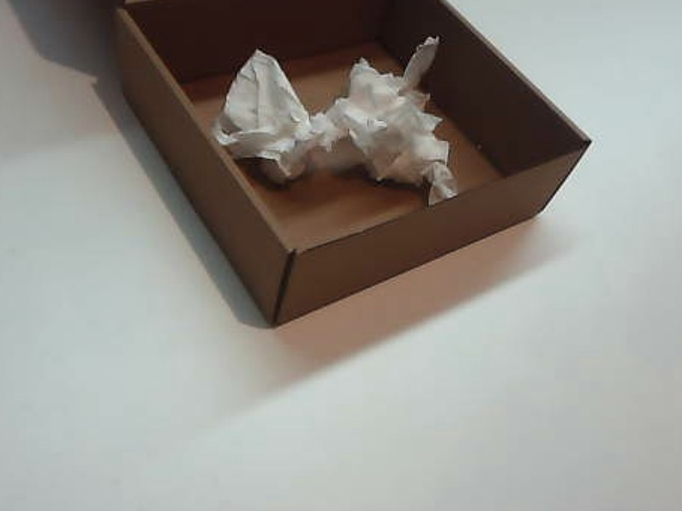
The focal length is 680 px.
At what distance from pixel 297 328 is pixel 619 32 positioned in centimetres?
43.2

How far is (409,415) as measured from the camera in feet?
1.094

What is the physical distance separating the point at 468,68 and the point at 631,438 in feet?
0.804

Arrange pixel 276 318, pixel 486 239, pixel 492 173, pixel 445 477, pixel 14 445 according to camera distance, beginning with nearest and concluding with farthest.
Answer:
1. pixel 14 445
2. pixel 445 477
3. pixel 276 318
4. pixel 486 239
5. pixel 492 173

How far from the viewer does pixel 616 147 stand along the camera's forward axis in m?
0.503

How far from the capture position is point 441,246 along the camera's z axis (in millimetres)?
387

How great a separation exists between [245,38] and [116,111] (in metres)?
0.095

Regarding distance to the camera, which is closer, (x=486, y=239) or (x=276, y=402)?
(x=276, y=402)

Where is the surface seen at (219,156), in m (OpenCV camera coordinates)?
(-0.058, -0.047, 0.323)

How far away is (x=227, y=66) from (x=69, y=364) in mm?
228

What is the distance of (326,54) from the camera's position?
0.488m

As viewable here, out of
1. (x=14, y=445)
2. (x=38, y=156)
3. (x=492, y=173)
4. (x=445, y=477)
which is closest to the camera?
(x=14, y=445)

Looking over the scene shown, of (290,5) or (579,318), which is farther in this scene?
(290,5)

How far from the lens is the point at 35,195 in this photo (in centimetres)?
36.0

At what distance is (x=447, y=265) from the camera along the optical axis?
39.8 centimetres

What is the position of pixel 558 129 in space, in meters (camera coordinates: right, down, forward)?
(0.127, -0.073, 0.404)

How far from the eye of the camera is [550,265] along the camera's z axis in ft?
1.365

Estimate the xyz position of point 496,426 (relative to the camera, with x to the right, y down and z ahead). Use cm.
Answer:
(7.8, 8.6, 34.1)

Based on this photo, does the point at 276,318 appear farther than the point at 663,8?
No

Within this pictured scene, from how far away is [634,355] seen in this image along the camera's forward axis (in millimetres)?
388

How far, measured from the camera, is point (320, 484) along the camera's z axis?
30.2 cm

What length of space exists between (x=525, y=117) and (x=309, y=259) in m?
0.192

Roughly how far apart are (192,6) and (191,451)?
255 millimetres
